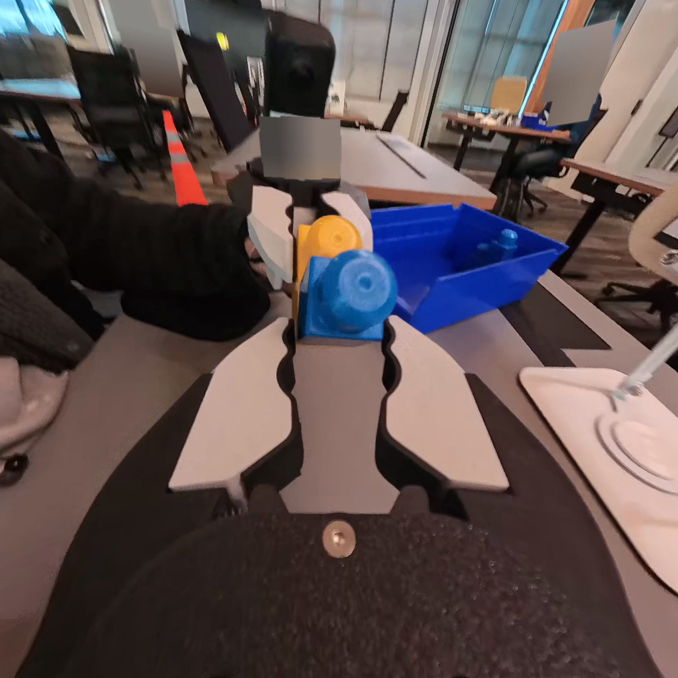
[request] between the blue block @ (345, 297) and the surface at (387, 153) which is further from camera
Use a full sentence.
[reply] Given the blue block @ (345, 297) and the surface at (387, 153), the farther one from the lens is the surface at (387, 153).
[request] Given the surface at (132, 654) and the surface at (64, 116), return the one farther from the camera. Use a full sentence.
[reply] Of the surface at (132, 654) and the surface at (64, 116), the one with the larger depth is the surface at (64, 116).
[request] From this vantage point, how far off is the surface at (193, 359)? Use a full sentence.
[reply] The surface at (193, 359) appears at a camera distance of 324 mm.
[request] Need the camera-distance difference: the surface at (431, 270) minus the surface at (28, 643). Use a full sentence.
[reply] Measured from the camera, the surface at (431, 270) sits behind the surface at (28, 643) by 389 mm.
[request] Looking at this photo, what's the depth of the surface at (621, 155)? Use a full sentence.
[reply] In this image, the depth of the surface at (621, 155) is roughly 3747 mm.
